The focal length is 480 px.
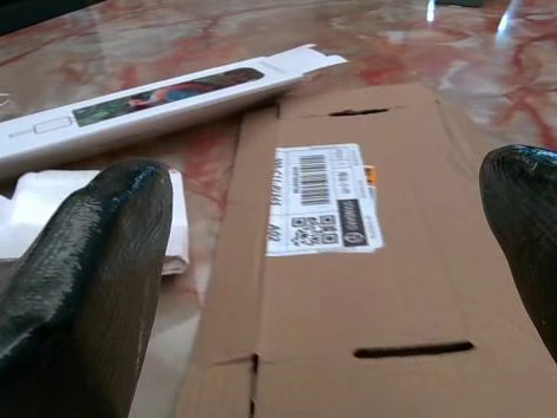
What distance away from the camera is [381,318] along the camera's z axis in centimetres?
15.5

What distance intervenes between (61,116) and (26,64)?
0.372 meters

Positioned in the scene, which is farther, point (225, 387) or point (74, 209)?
point (225, 387)

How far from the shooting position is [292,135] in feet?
0.939

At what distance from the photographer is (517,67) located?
40.6 centimetres

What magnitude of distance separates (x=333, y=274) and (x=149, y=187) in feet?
0.348

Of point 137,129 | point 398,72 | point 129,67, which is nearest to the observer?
point 137,129

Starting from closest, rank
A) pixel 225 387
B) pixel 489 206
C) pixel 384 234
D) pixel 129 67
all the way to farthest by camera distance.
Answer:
pixel 489 206
pixel 225 387
pixel 384 234
pixel 129 67

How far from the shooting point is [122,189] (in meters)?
0.076

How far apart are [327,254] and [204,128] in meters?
0.162

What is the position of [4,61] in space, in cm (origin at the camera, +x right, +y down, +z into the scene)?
(-35.4, -19.0, 62.4)

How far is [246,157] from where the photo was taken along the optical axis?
0.273 metres

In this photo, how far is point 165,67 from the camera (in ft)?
1.650

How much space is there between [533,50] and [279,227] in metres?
0.377

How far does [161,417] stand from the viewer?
14.0 cm

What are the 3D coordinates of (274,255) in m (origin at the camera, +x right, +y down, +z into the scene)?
(-0.001, 0.019, 0.193)

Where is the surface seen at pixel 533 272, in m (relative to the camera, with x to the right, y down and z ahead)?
(0.043, 0.011, 0.080)

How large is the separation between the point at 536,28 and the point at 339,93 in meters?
0.328

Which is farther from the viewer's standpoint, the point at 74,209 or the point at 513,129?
the point at 513,129

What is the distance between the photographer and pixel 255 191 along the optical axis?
239 mm

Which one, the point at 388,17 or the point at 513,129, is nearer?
the point at 513,129

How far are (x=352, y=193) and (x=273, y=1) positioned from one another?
0.747 m

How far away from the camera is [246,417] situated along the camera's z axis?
0.135m
